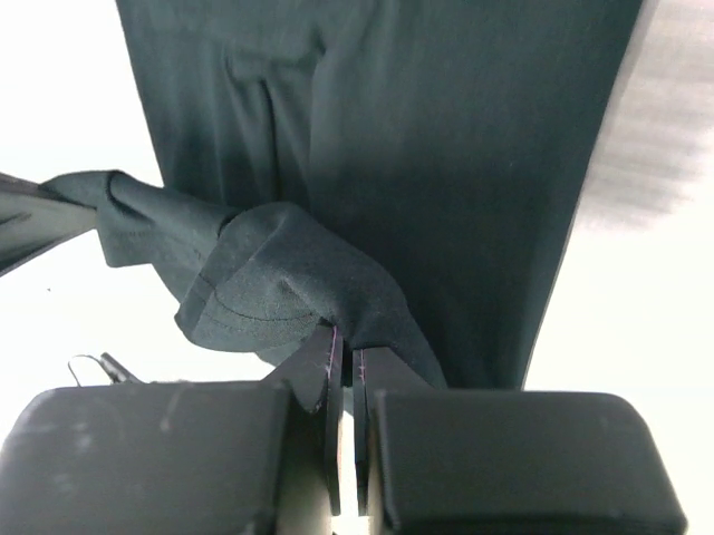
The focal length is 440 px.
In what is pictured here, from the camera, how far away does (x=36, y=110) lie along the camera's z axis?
42.0 centimetres

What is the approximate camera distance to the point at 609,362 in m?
0.18

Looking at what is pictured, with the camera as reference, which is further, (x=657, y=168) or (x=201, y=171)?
(x=201, y=171)

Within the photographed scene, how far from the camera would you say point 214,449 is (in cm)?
3.2

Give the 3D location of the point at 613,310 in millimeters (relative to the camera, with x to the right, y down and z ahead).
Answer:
(98, 17, 167)

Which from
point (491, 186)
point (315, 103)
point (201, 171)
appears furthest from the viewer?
point (201, 171)

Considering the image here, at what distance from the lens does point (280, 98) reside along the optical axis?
0.22 metres

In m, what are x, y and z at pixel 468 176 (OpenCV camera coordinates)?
(0.044, -0.036, 0.174)

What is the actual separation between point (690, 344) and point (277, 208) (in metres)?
0.16

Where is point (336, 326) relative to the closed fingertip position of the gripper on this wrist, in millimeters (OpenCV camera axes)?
(-4, -1, -25)

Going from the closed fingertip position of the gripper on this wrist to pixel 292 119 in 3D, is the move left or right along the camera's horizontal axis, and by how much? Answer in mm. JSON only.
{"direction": "left", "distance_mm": 30}

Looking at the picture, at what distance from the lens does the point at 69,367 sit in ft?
2.66

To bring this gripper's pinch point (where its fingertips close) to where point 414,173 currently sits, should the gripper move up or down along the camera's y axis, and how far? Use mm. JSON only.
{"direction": "up", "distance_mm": 58}

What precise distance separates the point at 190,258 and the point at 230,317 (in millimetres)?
82

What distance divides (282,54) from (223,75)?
4.9cm

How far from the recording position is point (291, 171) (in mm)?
234

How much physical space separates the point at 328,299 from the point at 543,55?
0.348 ft

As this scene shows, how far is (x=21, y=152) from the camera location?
49.8 cm

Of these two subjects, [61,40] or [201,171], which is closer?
[201,171]

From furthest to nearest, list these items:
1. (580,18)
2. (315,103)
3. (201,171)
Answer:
(201,171) → (315,103) → (580,18)

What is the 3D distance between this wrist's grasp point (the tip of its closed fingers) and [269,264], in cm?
3.4

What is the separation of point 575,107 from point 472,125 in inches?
1.40

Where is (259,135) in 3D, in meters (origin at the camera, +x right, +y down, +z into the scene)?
(-0.053, -0.071, 0.234)

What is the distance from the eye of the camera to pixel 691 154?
0.432 feet

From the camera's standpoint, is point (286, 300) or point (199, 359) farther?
point (199, 359)

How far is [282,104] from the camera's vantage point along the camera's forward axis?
217 millimetres

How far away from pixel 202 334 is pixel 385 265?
0.294ft
